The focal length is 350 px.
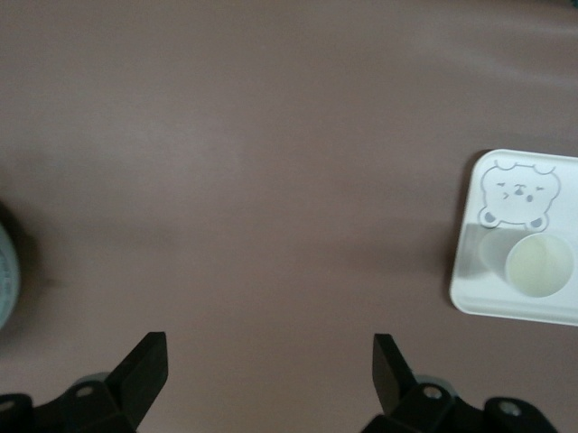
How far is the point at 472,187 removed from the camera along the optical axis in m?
0.45

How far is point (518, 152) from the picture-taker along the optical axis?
43.8cm

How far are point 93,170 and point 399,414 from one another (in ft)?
1.62

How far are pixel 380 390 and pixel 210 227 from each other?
37.3 cm

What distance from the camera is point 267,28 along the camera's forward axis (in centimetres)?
43.6

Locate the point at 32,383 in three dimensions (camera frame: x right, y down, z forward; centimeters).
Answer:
(-38.7, 24.4, 51.8)

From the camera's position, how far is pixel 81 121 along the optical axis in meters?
0.46

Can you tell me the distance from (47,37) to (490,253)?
626 millimetres

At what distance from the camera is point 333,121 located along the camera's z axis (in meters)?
0.45

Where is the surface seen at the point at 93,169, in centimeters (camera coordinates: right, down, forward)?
(-26.7, -6.9, 46.8)

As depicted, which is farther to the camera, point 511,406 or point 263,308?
point 263,308

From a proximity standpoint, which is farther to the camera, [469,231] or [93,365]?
[93,365]

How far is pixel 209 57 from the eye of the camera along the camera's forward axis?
443mm

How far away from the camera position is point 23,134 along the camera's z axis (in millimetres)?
464

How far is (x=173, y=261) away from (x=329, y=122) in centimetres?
28.2

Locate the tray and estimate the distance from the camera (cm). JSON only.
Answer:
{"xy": [478, 289], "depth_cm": 47.2}

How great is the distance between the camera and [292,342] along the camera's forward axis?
49.7cm

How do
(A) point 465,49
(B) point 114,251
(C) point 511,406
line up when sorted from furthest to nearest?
(B) point 114,251
(A) point 465,49
(C) point 511,406
